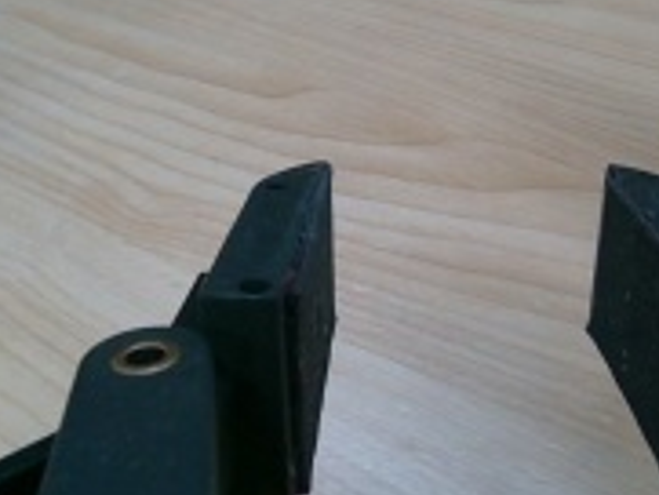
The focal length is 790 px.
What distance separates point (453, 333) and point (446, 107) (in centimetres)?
9.0

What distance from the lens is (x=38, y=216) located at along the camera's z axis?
22.0cm

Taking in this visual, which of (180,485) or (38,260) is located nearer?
(180,485)

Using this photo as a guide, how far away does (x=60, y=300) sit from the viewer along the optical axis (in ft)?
0.65

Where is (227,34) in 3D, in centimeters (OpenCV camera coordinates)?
(-3.6, -7.6, 28.4)

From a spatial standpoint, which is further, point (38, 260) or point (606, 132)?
point (606, 132)

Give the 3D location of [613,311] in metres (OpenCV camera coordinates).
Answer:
(0.035, 0.008, 0.096)

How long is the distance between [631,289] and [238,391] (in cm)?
4.7

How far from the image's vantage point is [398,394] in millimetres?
173

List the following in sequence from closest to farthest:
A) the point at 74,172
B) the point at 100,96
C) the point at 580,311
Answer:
the point at 580,311
the point at 74,172
the point at 100,96

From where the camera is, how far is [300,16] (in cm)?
29.2

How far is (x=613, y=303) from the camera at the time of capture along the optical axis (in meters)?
0.10

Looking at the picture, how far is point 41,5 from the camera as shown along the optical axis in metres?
0.30

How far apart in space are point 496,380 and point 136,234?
0.10 metres

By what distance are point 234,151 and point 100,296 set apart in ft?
0.20

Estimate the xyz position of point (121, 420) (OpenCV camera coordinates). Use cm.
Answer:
(-1.6, 1.3, 6.4)

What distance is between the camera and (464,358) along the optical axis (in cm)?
18.0

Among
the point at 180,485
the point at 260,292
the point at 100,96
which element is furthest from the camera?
the point at 100,96

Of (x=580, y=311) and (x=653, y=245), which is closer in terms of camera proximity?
(x=653, y=245)

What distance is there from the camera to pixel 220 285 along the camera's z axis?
7.7 centimetres

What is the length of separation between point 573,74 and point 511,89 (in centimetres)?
2.4

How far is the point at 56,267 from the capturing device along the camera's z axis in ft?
0.68
